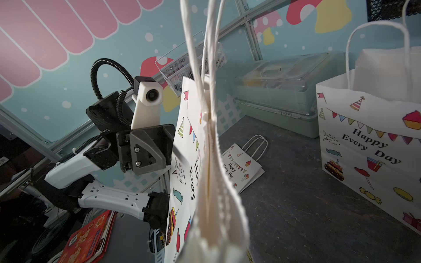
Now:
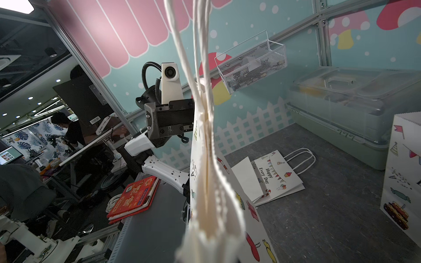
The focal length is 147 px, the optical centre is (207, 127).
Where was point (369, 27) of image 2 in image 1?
[282, 23]
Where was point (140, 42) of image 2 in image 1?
[55, 51]
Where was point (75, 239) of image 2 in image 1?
out of view
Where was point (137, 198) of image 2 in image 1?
[86, 248]
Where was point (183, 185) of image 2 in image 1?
[143, 209]
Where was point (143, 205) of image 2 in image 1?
[95, 253]
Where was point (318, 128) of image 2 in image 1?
[264, 115]
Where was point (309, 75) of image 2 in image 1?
[247, 69]
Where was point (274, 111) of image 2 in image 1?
[225, 107]
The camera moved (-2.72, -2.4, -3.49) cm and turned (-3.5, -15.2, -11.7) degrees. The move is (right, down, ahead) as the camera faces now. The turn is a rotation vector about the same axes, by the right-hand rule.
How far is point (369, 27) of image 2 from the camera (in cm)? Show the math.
Same point in image 1: (282, 23)
Lens distortion: small, but non-square pixels can throw off triangulation
Depth by eye ≈ 50.6 cm
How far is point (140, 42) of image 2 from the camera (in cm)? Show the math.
Same point in image 1: (55, 51)
Lens distortion: small, but non-square pixels can throw off triangulation
Depth by eye ≈ 65.8 cm
